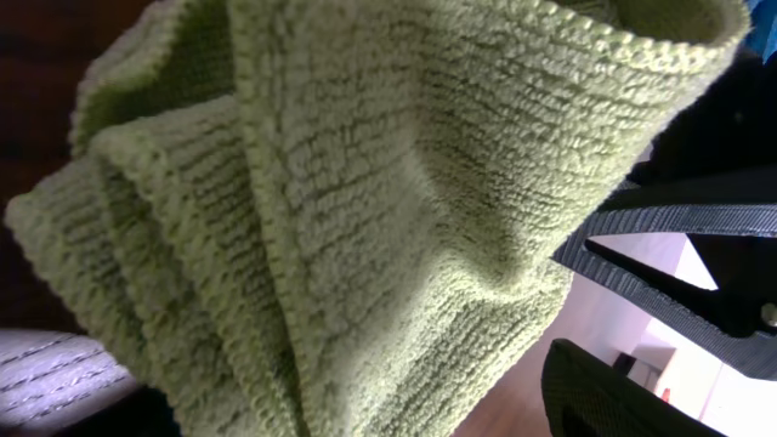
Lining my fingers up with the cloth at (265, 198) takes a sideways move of 0.6 inches to the left.
